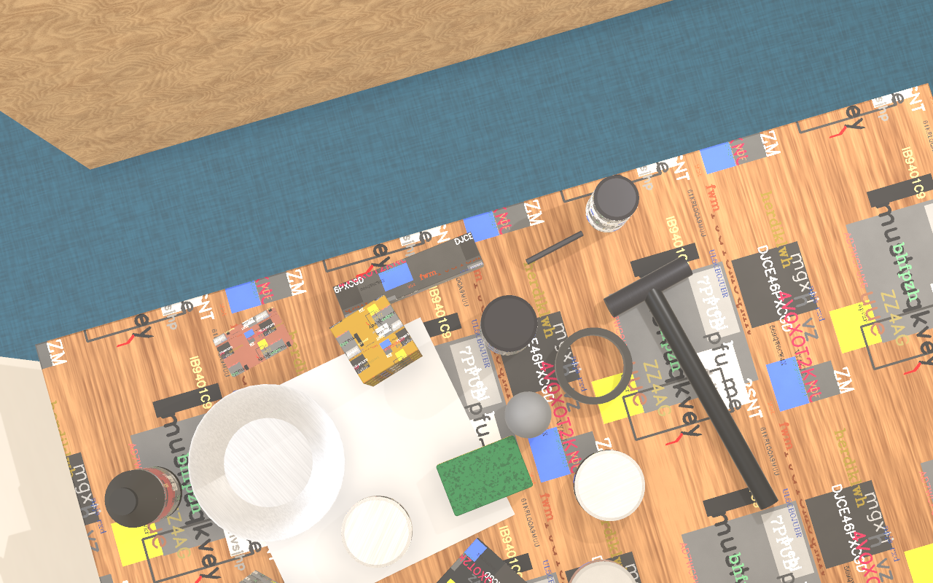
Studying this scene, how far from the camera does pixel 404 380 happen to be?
2.03m

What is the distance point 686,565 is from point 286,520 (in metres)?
0.49

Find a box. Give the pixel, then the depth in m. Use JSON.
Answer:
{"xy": [411, 274], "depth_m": 2.001}

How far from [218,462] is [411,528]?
25.0cm

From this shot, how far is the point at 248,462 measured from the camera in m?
2.02

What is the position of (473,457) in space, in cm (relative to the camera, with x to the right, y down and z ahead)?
(0.8, 20.0, 199.4)

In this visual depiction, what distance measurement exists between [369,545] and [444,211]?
0.94 m

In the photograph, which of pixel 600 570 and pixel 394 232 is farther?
pixel 394 232

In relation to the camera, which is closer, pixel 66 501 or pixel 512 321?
pixel 512 321

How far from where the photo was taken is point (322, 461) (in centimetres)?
201.1

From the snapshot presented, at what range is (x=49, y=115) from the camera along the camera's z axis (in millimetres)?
2369

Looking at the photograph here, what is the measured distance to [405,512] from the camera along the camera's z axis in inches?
78.12

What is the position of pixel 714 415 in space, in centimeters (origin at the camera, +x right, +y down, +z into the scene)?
(30.1, 15.1, 200.4)

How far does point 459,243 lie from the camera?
6.575ft

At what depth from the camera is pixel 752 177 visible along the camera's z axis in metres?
2.05

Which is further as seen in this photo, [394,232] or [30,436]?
[394,232]

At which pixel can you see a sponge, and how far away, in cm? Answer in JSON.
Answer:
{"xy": [484, 475], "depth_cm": 199.3}

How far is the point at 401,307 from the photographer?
2.04 m

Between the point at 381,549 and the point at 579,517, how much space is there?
24.5 cm
